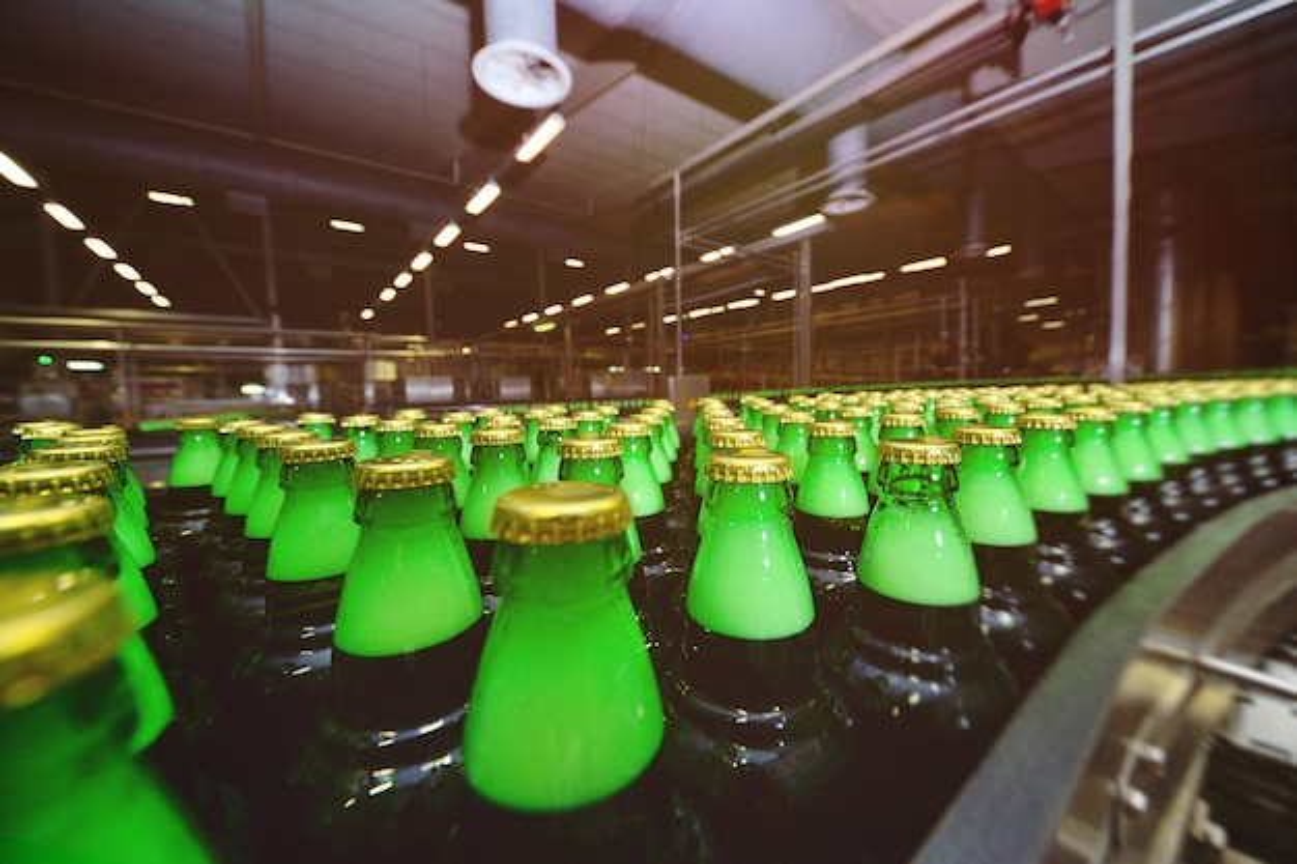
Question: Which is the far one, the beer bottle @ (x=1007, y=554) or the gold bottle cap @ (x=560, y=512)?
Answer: beer bottle

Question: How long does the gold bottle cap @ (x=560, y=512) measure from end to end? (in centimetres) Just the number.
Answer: 3.2

